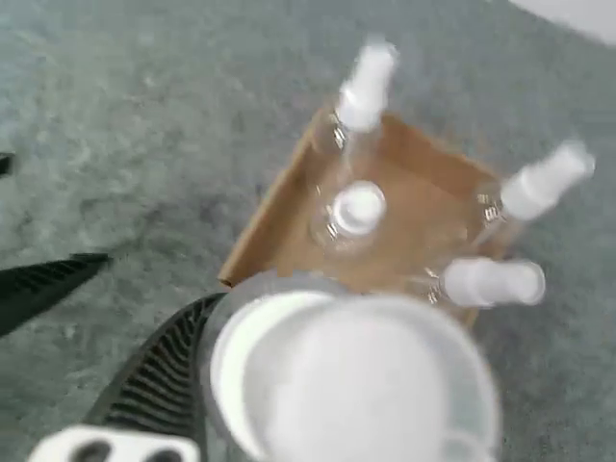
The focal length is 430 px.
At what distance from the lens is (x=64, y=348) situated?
292mm

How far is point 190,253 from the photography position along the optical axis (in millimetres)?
315

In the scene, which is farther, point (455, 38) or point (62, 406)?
point (455, 38)

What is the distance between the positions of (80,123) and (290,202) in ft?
0.564

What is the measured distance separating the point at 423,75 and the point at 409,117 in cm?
4.4

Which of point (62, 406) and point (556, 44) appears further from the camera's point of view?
point (556, 44)

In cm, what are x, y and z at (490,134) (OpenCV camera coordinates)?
(15.0, -8.4, 37.6)

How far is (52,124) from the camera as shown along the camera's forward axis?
0.331 metres

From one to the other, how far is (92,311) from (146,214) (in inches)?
3.00

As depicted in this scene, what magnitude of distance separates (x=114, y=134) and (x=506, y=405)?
0.351 metres

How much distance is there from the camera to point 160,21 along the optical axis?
364mm

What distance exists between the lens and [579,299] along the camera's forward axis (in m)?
0.332

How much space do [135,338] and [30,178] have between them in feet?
0.468

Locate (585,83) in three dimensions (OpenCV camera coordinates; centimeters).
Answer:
(24.7, -13.7, 40.0)

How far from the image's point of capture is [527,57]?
402mm

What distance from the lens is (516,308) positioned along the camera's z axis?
0.327 m

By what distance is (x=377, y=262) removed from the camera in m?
0.335

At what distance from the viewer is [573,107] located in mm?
391

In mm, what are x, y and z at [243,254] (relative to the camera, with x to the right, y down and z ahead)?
(-49, 15, 287)

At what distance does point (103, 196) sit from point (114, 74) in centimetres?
10.3
